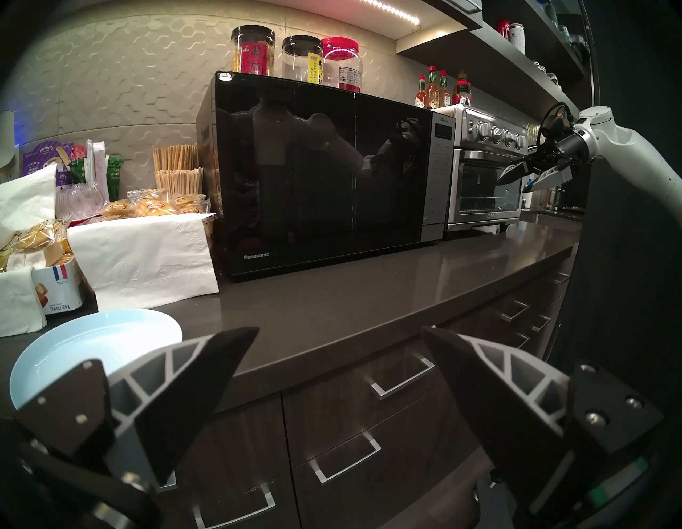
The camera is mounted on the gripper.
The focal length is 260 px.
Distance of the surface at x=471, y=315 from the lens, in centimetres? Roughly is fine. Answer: 43 centimetres
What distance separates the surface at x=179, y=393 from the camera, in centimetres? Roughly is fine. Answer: 7 centimetres
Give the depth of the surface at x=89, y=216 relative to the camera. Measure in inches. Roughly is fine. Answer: 16 inches
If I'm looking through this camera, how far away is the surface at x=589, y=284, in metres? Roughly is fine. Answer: 0.73 metres
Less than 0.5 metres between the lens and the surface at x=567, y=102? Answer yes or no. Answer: no
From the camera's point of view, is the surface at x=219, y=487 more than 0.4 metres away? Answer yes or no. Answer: no
